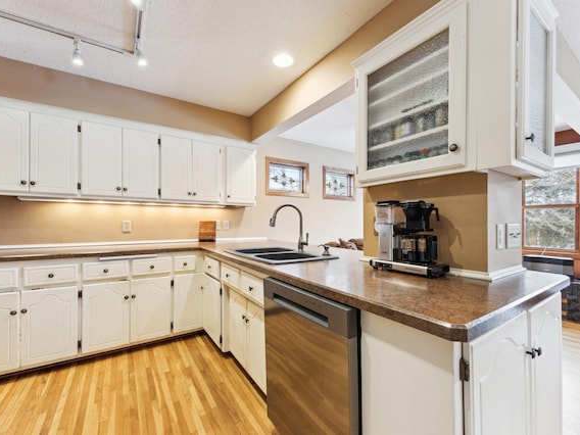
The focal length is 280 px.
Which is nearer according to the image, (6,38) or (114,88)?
(6,38)

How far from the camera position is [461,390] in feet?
2.50

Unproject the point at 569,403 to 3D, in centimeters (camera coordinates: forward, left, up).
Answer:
(187, -186, -124)

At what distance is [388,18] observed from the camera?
170 centimetres

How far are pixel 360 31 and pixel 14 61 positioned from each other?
2787mm

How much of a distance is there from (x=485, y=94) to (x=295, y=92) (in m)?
1.77

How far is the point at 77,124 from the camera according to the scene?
240 centimetres

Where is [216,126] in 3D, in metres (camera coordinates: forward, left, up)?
(3.21, 0.86, 1.07)

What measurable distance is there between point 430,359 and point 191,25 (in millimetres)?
2294

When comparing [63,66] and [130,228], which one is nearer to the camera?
[63,66]

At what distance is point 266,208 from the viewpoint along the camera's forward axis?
3.87 meters

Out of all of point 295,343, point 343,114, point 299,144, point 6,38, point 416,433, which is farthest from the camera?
point 299,144

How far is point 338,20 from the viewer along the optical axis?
1.82m

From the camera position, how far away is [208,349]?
246 cm

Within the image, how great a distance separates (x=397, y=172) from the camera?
55.3 inches

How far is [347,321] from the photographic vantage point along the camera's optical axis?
3.28 feet

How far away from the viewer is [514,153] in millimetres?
1077

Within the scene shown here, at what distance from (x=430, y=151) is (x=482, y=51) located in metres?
0.42

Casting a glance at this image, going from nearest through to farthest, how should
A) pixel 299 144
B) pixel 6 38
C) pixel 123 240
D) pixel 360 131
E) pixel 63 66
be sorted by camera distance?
pixel 360 131
pixel 6 38
pixel 63 66
pixel 123 240
pixel 299 144

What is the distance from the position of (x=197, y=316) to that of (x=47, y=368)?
1.17 metres

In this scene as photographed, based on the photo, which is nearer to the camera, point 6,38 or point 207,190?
point 6,38

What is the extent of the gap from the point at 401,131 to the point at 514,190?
628mm

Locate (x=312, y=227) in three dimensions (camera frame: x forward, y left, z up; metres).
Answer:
(4.49, -0.37, -0.16)
